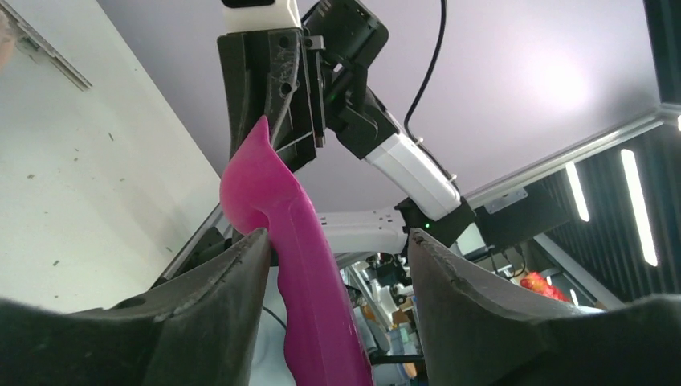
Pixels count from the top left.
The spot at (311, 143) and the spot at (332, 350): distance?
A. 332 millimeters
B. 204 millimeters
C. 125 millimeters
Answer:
B.
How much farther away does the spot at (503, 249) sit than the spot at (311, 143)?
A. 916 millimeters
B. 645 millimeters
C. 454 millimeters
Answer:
B.
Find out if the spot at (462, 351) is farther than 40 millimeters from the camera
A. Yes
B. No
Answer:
A.
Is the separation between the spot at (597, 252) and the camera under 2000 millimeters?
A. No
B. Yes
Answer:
A.
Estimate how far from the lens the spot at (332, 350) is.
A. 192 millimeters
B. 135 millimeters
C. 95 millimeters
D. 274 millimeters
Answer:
C.
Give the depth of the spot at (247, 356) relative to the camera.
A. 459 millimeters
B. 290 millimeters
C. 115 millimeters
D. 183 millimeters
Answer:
C.
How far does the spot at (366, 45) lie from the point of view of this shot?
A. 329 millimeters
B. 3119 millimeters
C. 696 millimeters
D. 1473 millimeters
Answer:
A.
